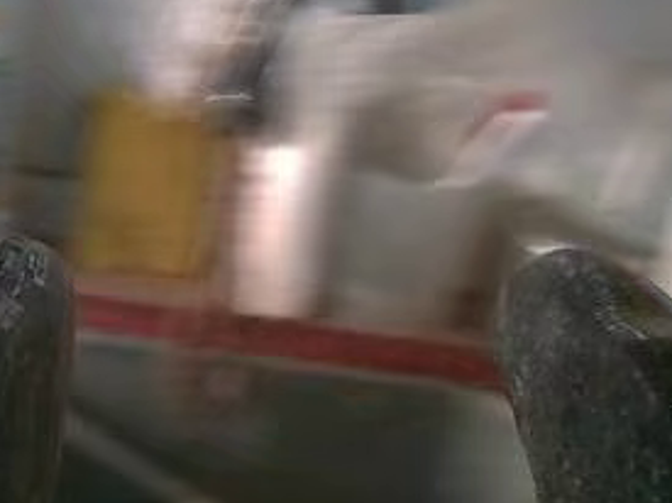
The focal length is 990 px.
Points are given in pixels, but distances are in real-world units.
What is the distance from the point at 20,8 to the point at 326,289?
0.197 m

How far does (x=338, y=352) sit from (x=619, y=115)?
0.179 meters

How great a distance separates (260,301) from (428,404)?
9.6 cm

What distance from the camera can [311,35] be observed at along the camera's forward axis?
41.3cm

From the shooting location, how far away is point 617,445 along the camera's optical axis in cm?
8.0

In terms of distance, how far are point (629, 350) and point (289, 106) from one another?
1.184 ft

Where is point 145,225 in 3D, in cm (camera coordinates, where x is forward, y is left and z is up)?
(48.7, 9.6, 1.3)

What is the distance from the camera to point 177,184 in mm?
483

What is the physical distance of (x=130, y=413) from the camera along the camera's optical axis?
1.518 ft

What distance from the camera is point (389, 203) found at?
475 mm

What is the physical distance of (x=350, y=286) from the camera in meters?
0.490

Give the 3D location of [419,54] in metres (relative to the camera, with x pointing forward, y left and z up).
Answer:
(0.389, -0.031, 0.077)

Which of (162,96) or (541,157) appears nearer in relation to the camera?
(162,96)

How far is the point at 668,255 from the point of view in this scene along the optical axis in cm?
49.3

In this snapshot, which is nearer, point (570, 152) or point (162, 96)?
point (162, 96)

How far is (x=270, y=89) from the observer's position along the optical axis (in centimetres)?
42.2

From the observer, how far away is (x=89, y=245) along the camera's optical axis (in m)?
0.486

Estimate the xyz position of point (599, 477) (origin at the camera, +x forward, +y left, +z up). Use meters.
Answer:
(0.084, -0.021, -0.018)

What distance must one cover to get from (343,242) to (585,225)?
0.392ft

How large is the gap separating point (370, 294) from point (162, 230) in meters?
0.108
